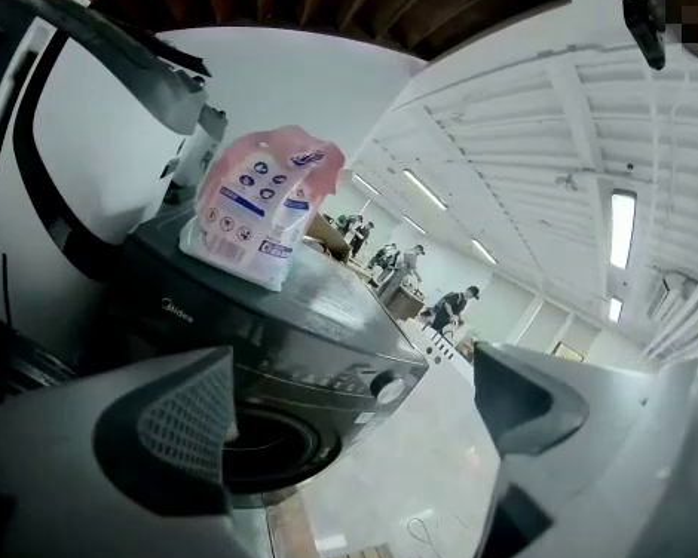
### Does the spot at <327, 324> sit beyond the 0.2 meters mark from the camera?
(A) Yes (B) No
A

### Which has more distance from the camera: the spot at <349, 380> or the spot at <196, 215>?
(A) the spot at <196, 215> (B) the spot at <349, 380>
B

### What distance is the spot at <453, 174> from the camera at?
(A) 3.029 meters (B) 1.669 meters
A

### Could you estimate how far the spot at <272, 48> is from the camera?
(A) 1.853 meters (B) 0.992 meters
B

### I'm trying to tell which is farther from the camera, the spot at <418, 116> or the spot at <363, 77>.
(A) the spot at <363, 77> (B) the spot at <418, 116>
B

